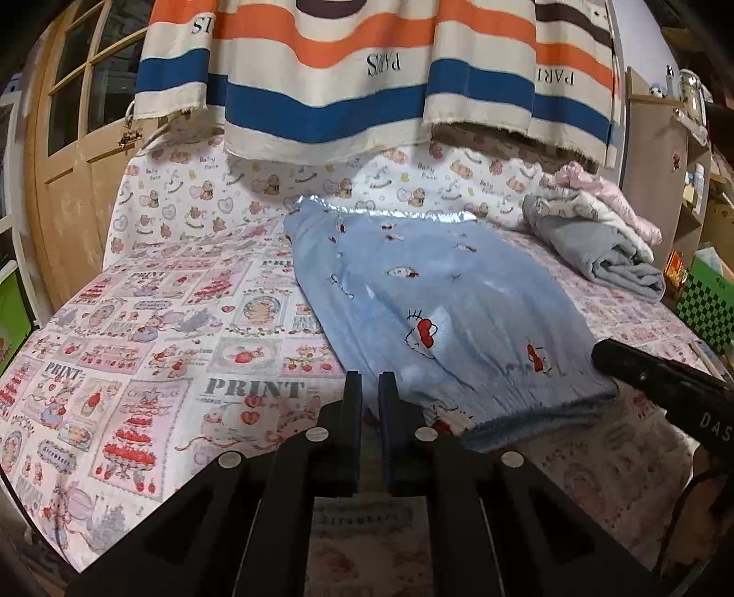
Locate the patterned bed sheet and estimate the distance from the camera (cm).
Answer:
(160, 322), 18.4 cm

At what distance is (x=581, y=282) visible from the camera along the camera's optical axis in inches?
12.70

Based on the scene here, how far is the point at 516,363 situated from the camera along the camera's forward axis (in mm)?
122

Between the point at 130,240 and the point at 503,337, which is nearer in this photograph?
the point at 503,337

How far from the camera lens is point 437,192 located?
1.546 feet

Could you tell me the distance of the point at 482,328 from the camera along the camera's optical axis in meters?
0.142

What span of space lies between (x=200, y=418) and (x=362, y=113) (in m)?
0.412

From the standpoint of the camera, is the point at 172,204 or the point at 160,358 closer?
the point at 160,358

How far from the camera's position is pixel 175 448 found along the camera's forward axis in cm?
9.9

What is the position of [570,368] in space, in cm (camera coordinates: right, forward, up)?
(11.2, 12.2, -3.4)

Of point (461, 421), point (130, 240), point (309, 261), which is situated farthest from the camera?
point (130, 240)

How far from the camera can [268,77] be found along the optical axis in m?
0.270

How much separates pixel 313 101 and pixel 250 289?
0.941 ft

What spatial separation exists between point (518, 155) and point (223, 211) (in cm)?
66.4

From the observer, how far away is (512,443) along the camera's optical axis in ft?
0.381

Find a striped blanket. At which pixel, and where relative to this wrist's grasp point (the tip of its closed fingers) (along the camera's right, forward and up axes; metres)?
[368, 92], offset (0.004, 0.182, 0.334)

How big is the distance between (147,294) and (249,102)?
289 millimetres

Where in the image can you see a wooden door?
(69,160)

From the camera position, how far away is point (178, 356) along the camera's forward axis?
15.2 centimetres

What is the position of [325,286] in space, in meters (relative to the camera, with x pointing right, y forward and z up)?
(-0.028, 0.199, 0.014)

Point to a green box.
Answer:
(707, 304)
